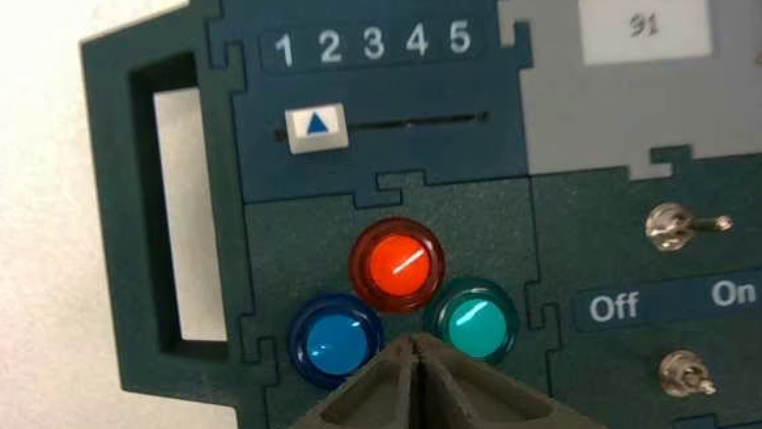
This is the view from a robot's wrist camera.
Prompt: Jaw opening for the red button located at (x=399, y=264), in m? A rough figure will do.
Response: The width of the red button located at (x=399, y=264) is 0.03m.

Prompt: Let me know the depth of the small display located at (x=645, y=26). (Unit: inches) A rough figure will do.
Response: The depth of the small display located at (x=645, y=26) is 8in.

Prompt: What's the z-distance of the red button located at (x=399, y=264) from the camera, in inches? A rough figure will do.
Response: Seen from the camera, the red button located at (x=399, y=264) lies at a depth of 8in.

